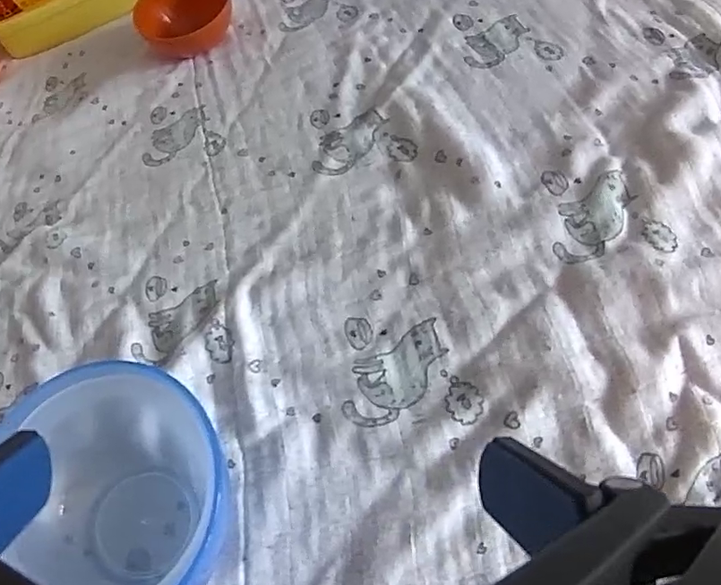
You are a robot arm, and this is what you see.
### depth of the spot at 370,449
About 23.4 cm.

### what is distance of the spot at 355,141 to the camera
About 32.3 cm.

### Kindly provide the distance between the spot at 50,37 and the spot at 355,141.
About 30.3 cm.

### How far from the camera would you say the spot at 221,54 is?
About 39.4 cm.

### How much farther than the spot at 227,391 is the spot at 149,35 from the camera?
About 13.0 cm.

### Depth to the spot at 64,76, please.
About 43.2 cm.

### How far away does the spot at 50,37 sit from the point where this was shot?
About 45.8 cm.

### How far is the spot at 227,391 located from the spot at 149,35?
About 25.6 cm.

